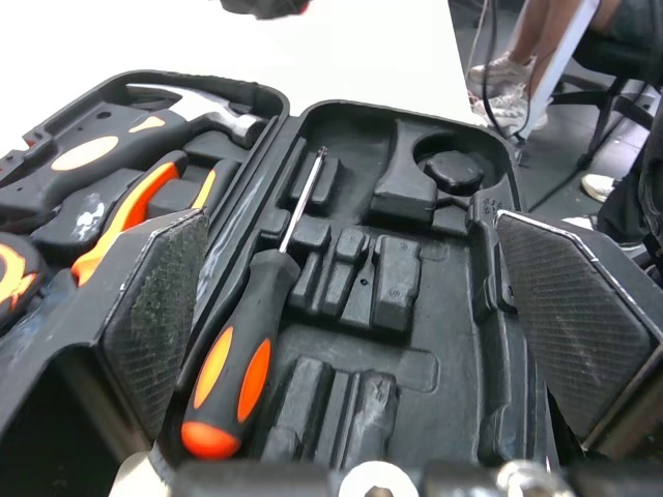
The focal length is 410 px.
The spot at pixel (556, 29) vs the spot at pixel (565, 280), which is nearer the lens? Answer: The spot at pixel (565, 280).
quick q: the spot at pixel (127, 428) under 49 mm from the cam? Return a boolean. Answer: False
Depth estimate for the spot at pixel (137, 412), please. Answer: 63 mm.
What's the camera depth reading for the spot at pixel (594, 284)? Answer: Roughly 64 mm.
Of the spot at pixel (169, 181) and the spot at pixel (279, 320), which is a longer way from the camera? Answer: That's the spot at pixel (169, 181).
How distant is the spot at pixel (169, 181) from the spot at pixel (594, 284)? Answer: My estimate is 205 mm.
